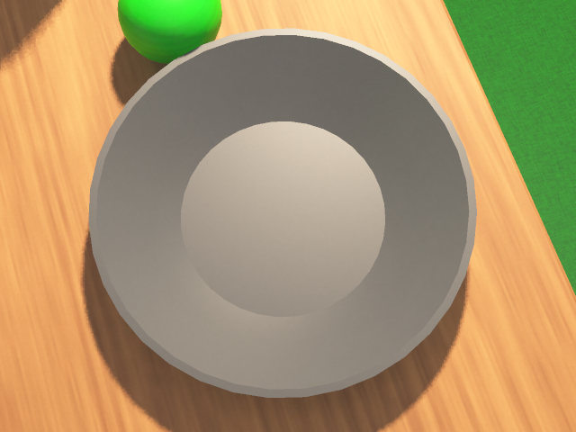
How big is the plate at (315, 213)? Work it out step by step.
True size: about 14.7 cm
Edges: (89, 213), (476, 213)
Size in the image = 476 - 89 = 387 px
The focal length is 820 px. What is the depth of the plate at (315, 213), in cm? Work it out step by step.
Distance = focal length * true size / size in the image = 820 * 14.7 / 387 = 31.1 cm
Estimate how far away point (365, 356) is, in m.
0.300
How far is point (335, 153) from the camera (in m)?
0.341
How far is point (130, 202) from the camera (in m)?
0.322
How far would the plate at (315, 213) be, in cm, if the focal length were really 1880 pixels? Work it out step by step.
Distance = focal length * true size / size in the image = 1880 * 14.7 / 387 = 71.4 cm
